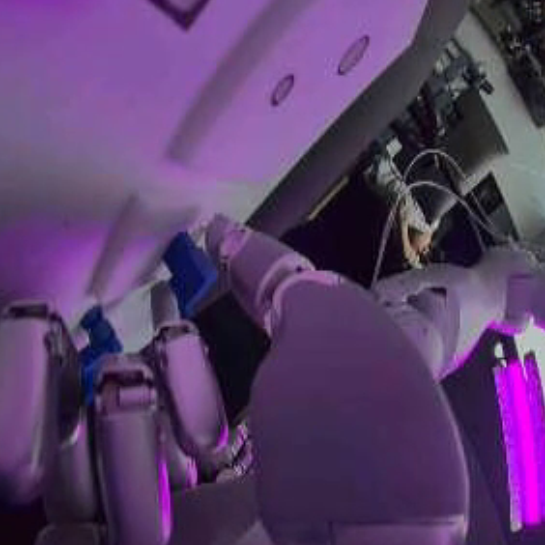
[INFO] distant one of pixel (x=109, y=145), pixel (x=180, y=277): Pixel (x=180, y=277).
[INFO] distant one of pixel (x=84, y=308), pixel (x=271, y=55): Pixel (x=84, y=308).
[INFO] pixel (x=93, y=196) depth value: 69 mm.
[INFO] depth to pixel (x=225, y=66): 73 mm.
[INFO] camera depth of pixel (x=213, y=45): 63 mm.
